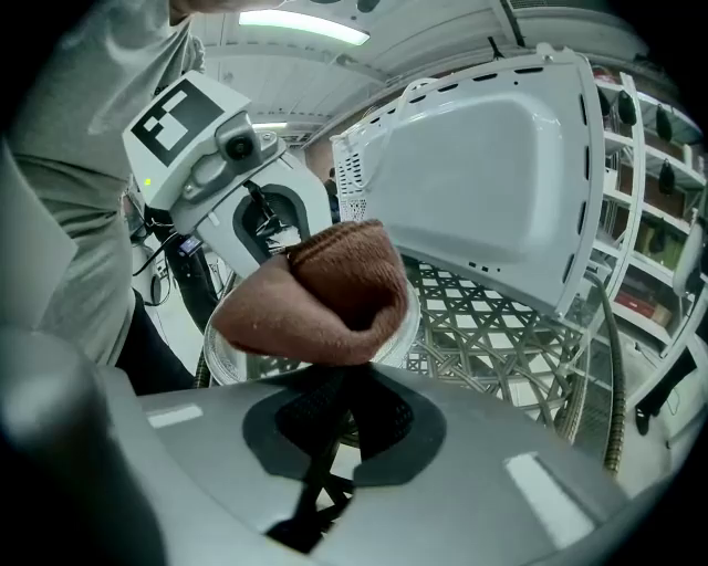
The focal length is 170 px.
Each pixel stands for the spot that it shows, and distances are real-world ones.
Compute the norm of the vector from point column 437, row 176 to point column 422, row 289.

0.150 m

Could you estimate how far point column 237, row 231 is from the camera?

0.101 m

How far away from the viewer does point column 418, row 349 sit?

0.145 m

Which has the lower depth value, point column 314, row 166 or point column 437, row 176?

Point column 437, row 176

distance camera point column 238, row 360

0.138 m

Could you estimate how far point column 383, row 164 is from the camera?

0.212 m

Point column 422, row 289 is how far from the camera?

0.234 m

